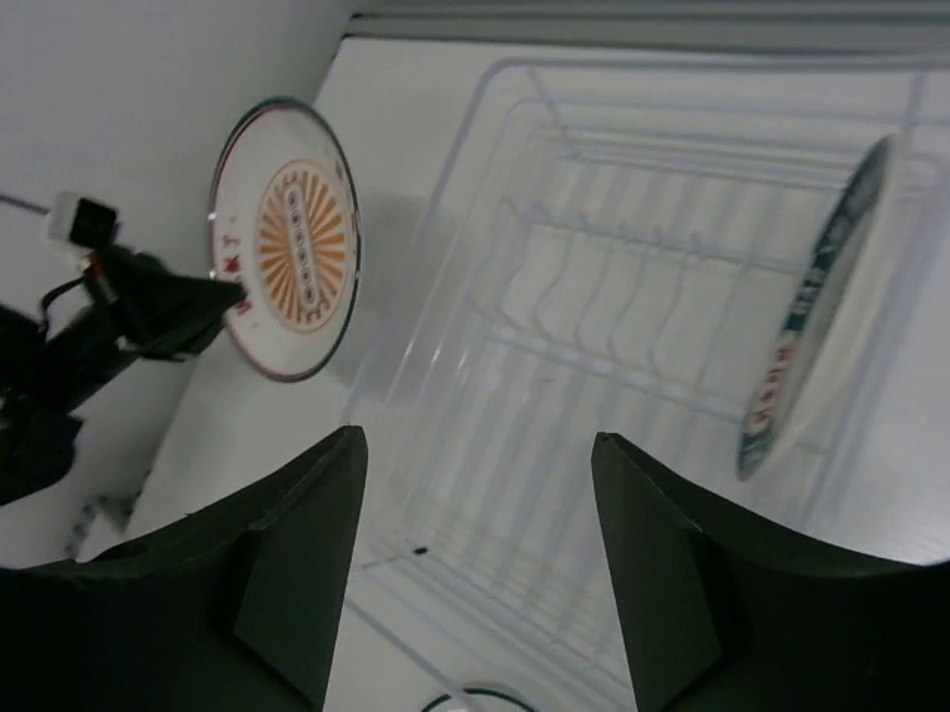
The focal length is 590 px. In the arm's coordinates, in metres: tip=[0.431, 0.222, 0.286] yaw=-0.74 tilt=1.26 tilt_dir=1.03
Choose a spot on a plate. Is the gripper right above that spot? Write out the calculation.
Plate: at (282, 214)
Where the gripper would land: (711, 521)
Gap right in the picture ≈ -0.234 m
Gap up in the picture ≈ 0.216 m
Picture right, in the arm's axes = (cos(yaw), sin(yaw)) = (cos(-0.74), sin(-0.74)) = (0.738, -0.674)
Picture up, in the arm's axes = (-sin(yaw), cos(yaw)) = (0.674, 0.738)
Move = gap right * picture right + gap up * picture up = -0.234 * (0.738, -0.674) + 0.216 * (0.674, 0.738) = (-0.027, 0.317) m
Target = tip + move = (0.431, 0.222) + (-0.027, 0.317) = (0.404, 0.539) m
Distance to move = sqrt((-0.027)^2 + 0.317^2) = 0.318 m
Lined up (within 0.02 m)? 0.318 >= 0.02, so no
